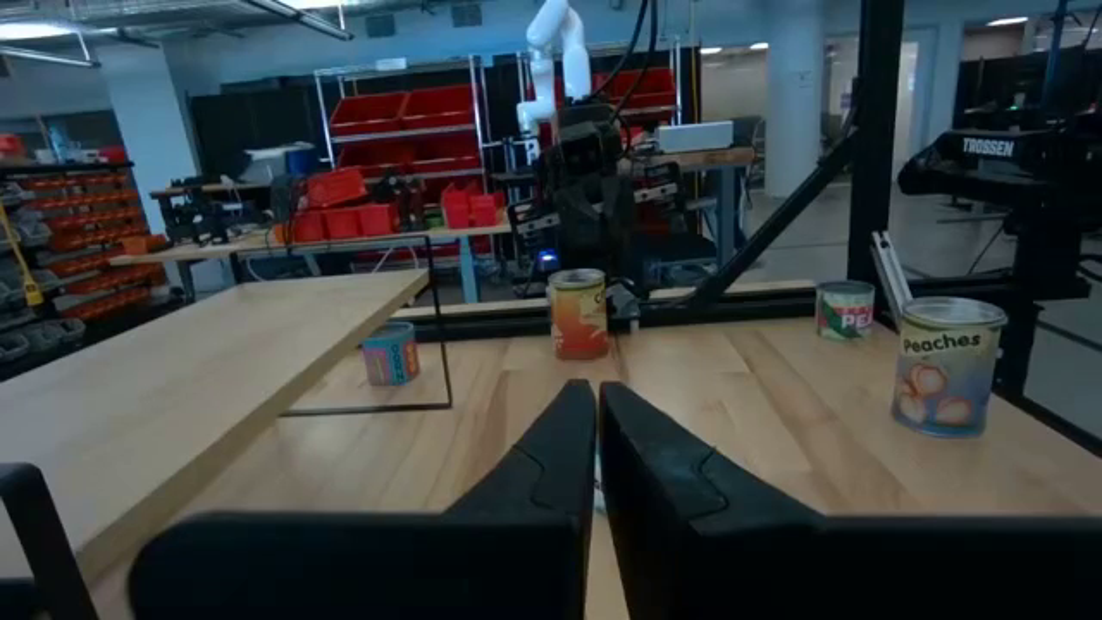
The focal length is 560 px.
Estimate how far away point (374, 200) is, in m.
2.643
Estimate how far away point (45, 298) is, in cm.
345.8
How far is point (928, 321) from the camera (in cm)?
43.9
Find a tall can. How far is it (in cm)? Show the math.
Position in the image: (575, 285)
Endpoints: (551, 316), (604, 312)
Size in pixels = sqrt((604 - 551)^2 + (316 - 312)^2) = 53 px
Actual size ≈ 6.3 cm
Distance = focal length * actual size / size in pixels = 560 * 6.3 / 53 = 66.6 cm
